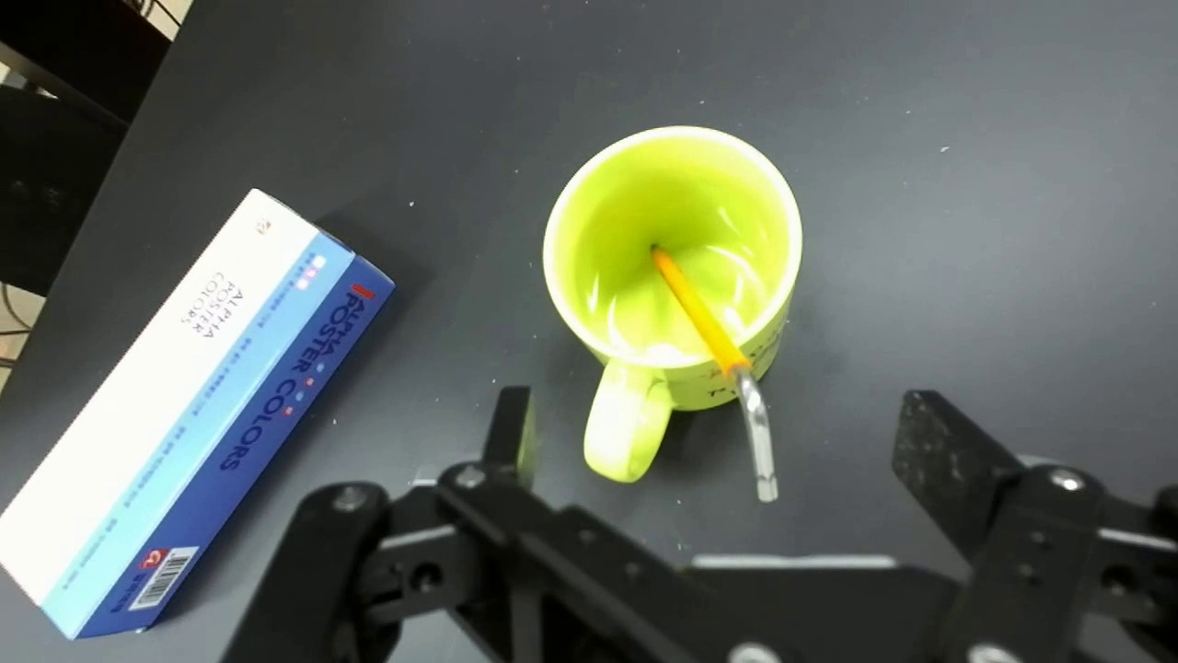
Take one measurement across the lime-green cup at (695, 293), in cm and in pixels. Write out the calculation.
True span: about 7.4 cm
Edges: (566, 322), (798, 270)
Apparent span = sqrt((798 - 566)^2 + (322 - 270)^2) = 238 px
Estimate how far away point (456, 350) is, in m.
0.329
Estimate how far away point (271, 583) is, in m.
0.090
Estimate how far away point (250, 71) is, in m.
0.409
